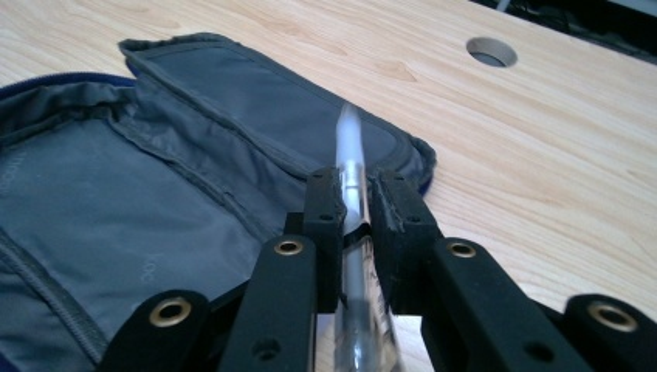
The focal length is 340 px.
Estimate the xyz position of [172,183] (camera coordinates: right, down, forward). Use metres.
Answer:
(-0.093, -0.001, 0.202)

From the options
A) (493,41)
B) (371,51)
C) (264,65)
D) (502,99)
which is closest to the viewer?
(264,65)

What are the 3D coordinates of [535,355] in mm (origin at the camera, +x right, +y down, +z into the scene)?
(30, 24, 48)

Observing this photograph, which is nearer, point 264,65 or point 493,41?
point 264,65

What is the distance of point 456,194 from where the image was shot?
22.4cm

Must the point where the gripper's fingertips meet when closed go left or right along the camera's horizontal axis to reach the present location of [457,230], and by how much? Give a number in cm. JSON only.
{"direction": "right", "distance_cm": 7.2}

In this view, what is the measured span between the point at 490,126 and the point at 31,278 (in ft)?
0.990

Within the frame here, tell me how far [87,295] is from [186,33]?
236 millimetres

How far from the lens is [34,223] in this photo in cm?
17.7

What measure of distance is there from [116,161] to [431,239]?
0.205 meters

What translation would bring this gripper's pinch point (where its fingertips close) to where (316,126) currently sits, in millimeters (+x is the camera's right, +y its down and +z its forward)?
(-16, -44, 98)

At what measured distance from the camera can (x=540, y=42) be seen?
0.341 meters

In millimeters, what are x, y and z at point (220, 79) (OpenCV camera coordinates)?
(-74, -74, 234)

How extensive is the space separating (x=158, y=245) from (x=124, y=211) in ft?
0.104

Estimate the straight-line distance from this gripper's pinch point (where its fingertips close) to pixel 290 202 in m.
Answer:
0.076

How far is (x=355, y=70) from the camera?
0.289m

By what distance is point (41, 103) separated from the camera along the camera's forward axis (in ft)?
0.667

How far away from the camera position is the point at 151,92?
0.706 ft

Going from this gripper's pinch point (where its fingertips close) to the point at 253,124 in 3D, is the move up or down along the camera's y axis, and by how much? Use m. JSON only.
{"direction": "up", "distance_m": 0.042}

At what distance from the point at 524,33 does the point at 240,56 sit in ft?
0.958

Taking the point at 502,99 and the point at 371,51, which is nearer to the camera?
the point at 502,99

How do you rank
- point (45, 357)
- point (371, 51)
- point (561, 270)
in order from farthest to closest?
point (371, 51) → point (561, 270) → point (45, 357)

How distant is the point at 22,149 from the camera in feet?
0.665

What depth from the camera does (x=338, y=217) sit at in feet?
0.263

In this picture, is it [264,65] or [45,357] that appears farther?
[264,65]

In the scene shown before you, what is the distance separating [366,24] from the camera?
33.2 centimetres

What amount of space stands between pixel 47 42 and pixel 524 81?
411mm
